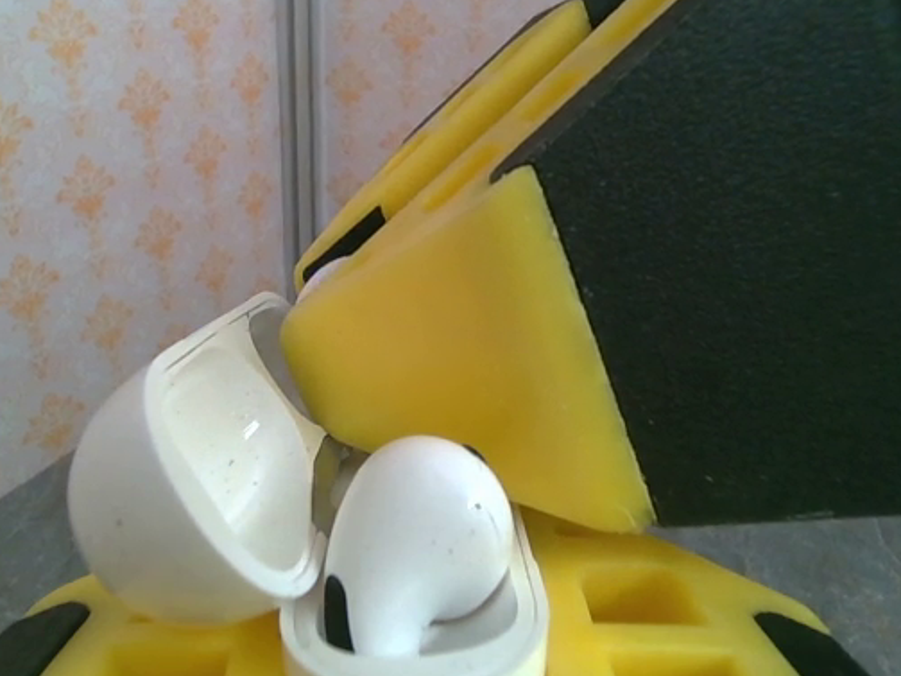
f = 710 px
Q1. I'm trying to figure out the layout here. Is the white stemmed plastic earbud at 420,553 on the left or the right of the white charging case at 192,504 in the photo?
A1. Right

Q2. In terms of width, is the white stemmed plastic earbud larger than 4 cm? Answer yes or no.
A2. No

